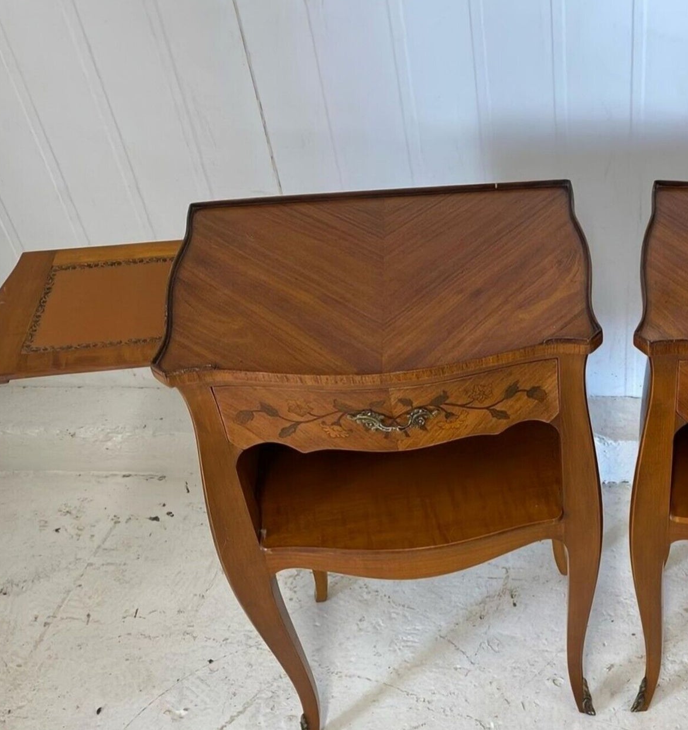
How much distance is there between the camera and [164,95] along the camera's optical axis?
141cm

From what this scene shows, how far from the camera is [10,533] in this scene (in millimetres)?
1758

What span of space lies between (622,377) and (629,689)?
0.56m

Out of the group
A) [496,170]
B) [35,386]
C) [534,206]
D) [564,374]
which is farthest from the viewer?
[35,386]

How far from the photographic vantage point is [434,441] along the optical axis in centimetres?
94

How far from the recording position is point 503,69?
1.29 metres

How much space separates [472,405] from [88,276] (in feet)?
2.12

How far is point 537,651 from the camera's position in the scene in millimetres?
1371

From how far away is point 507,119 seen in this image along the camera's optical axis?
134 cm

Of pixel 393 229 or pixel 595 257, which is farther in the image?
pixel 595 257

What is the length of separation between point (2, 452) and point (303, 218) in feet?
3.54

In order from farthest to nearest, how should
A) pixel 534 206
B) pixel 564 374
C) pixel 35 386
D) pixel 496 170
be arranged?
1. pixel 35 386
2. pixel 496 170
3. pixel 534 206
4. pixel 564 374

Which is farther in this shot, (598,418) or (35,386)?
(35,386)

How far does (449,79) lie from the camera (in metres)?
1.31

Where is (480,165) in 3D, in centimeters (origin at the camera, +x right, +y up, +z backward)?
(22, 32, -140)

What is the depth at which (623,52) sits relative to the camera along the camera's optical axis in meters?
1.24

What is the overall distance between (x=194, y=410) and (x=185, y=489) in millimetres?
889

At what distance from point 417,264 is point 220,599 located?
802 mm

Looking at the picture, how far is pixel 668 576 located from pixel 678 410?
2.09 ft

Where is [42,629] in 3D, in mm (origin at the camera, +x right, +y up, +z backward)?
(-540, -473, -1544)

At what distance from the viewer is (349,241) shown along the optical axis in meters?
1.10

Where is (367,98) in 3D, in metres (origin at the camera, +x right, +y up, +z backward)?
(0.04, 0.41, -1.36)

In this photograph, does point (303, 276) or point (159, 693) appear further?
point (159, 693)
